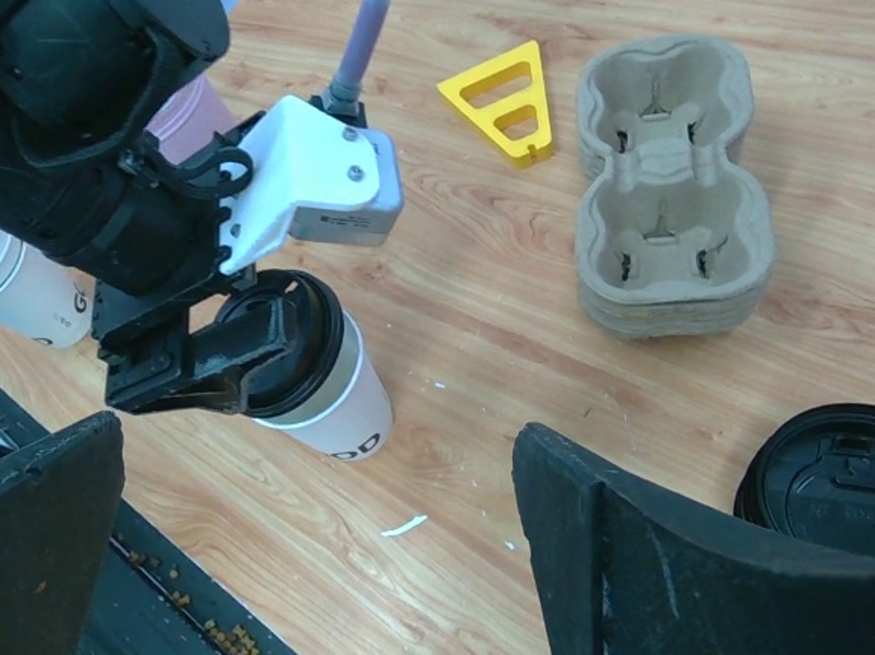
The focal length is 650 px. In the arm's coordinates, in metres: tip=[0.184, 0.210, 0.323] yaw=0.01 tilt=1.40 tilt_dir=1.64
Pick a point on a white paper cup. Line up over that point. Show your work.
White paper cup: pixel (341, 422)
Where the gripper would land: (510, 607)
Gap right in the picture ~ -0.078 m
Gap up in the picture ~ 0.102 m
Picture right, in the arm's axes = (cos(yaw), sin(yaw)) = (cos(0.01), sin(0.01)) = (1.000, 0.010)
Picture up, in the arm's axes = (-sin(yaw), cos(yaw)) = (-0.010, 1.000)
Move = gap right * picture right + gap up * picture up = -0.078 * (1.000, 0.010) + 0.102 * (-0.010, 1.000) = (-0.079, 0.101) m
New position = tip + move = (0.184, 0.210) + (-0.079, 0.101) = (0.105, 0.311) m
Length of the move = sqrt((-0.079)**2 + 0.101**2) = 0.128 m
Lined up before moving (within 0.02 m)? 0.128 >= 0.02, so no
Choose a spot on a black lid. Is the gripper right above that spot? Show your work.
Black lid: pixel (865, 482)
Where the gripper would land: (510, 607)
Gap right in the picture ~ 0.181 m
Gap up in the picture ~ 0.037 m
Picture right, in the arm's axes = (cos(yaw), sin(yaw)) = (cos(0.01), sin(0.01)) = (1.000, 0.010)
Picture up, in the arm's axes = (-sin(yaw), cos(yaw)) = (-0.010, 1.000)
Move = gap right * picture right + gap up * picture up = 0.181 * (1.000, 0.010) + 0.037 * (-0.010, 1.000) = (0.181, 0.039) m
New position = tip + move = (0.184, 0.210) + (0.181, 0.039) = (0.365, 0.249) m
Length of the move = sqrt(0.181**2 + 0.039**2) = 0.185 m
Lined up (within 0.02 m)? 0.185 >= 0.02, so no
